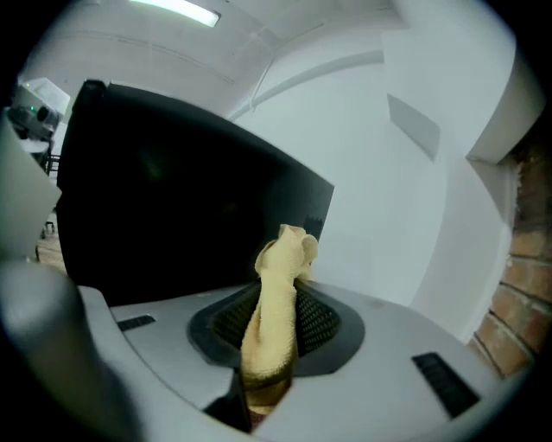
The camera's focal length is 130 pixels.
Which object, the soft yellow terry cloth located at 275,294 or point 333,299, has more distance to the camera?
The soft yellow terry cloth located at 275,294.
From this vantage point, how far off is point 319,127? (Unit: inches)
23.5 inches.
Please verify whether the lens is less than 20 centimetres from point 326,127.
No.
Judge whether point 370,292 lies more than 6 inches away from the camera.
Yes.
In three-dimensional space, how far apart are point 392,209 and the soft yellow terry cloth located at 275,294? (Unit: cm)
47.7 centimetres.
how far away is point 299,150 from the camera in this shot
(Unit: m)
0.679 metres.
